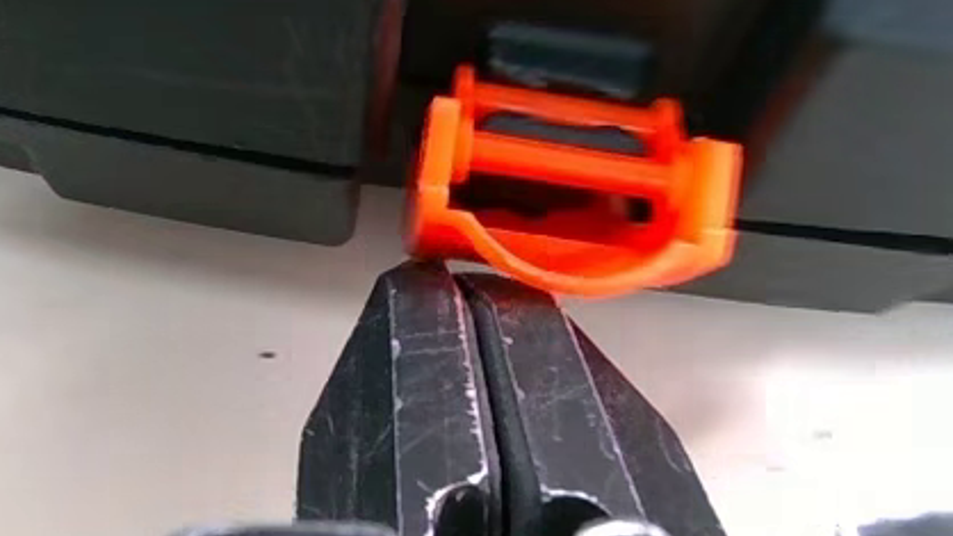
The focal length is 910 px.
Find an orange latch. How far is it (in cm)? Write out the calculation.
Pixel: (580, 174)
Edge pixels: (416, 165), (735, 217)
Size in the image = √((735 - 416)² + (217 - 165)²) = 323 px
True size ≈ 2.9 cm
Distance from the camera = focal length × true size / size in the image = 910 × 2.9 / 323 = 8.2 cm
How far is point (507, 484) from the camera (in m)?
0.065
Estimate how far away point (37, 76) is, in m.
0.091
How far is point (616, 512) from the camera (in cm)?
6.0
